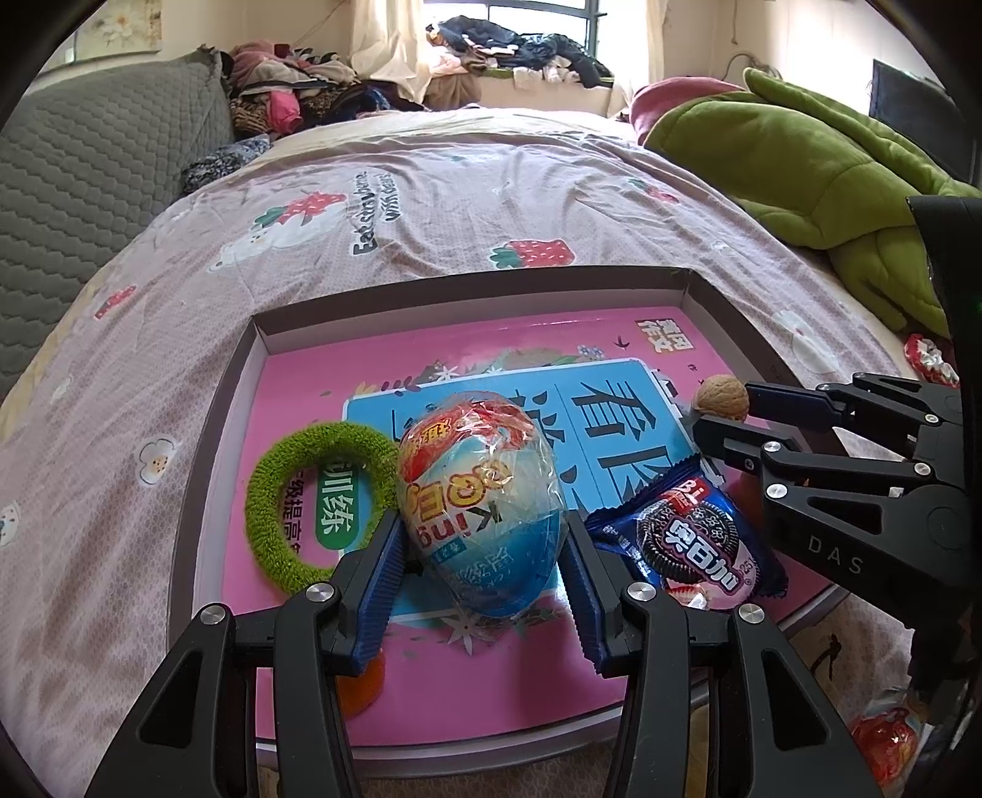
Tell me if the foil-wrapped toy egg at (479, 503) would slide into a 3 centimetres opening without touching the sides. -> No.
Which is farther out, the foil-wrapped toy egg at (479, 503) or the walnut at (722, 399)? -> The walnut.
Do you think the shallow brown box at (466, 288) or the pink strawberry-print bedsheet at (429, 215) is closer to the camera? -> The shallow brown box.
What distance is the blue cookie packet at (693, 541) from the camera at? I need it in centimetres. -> About 11.2 centimetres.
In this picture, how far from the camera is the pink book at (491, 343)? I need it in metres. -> About 0.212 metres.
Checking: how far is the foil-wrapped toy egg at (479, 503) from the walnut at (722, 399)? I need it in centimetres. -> About 12.4 centimetres.
